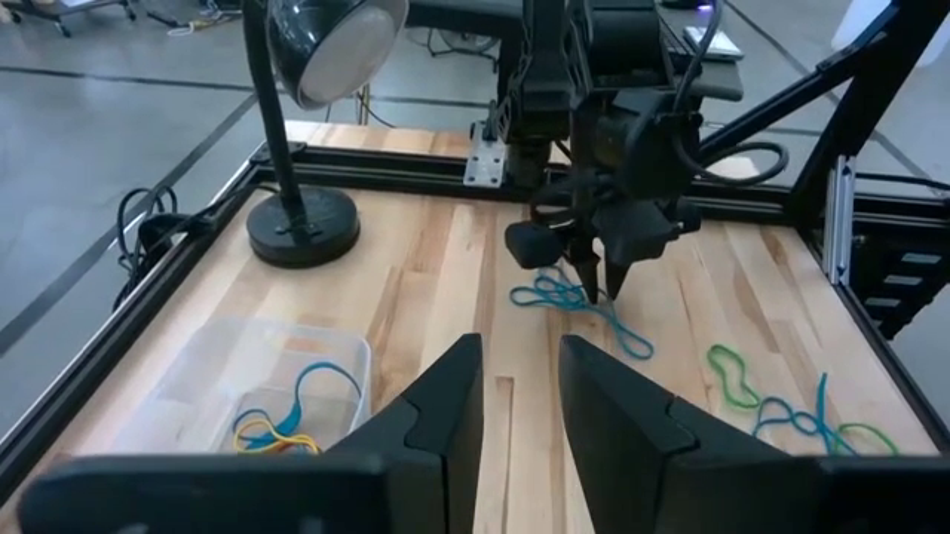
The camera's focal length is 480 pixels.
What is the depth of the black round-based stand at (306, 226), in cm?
52.8
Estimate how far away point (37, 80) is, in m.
2.831
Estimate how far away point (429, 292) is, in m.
0.513
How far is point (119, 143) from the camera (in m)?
2.373
